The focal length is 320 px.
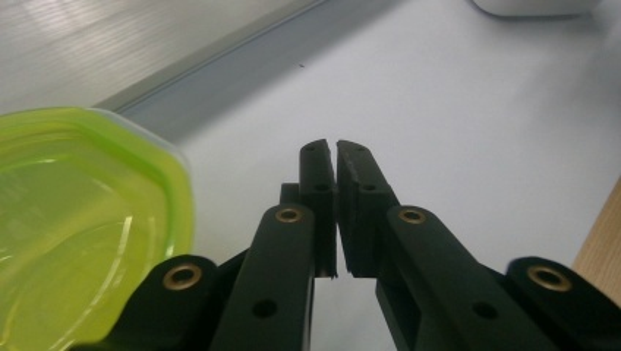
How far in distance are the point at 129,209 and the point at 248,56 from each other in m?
0.134

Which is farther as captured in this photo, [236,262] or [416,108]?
[416,108]

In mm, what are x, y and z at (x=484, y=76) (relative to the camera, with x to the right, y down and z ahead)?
(129, -74, 234)

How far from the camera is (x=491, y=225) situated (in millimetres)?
170

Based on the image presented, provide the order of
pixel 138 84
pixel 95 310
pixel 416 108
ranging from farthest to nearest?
pixel 416 108, pixel 138 84, pixel 95 310

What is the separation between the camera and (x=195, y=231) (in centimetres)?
15.7

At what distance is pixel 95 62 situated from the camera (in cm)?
19.2

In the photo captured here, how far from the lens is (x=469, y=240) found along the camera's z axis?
6.50 inches

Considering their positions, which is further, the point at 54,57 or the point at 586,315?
the point at 54,57

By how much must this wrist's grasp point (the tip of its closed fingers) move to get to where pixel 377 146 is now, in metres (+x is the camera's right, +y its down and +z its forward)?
(0.030, -0.019, 0.081)

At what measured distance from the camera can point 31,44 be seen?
0.641 ft

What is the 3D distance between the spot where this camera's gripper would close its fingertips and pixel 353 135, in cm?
9.1

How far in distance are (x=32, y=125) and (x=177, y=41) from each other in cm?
9.5

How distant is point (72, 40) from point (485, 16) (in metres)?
0.319

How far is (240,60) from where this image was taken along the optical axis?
224 millimetres

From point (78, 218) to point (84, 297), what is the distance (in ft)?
0.133

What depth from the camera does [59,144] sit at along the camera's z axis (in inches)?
6.29

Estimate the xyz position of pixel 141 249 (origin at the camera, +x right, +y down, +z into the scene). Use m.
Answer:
(-0.073, 0.032, 0.137)

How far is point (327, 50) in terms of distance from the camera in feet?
0.775

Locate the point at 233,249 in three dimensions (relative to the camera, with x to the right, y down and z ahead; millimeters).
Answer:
(-37, 36, 154)

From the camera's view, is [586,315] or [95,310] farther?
[95,310]

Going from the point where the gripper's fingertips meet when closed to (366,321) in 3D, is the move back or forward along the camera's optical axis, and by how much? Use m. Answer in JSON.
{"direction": "forward", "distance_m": 0.030}

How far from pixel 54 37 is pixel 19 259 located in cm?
15.0

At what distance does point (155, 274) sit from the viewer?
0.062 meters

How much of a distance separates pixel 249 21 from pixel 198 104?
0.239 feet

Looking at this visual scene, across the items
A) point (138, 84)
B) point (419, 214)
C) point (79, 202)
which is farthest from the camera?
point (138, 84)

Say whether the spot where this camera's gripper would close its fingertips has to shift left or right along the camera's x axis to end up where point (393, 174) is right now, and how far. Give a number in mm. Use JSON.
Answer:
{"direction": "right", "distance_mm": 38}
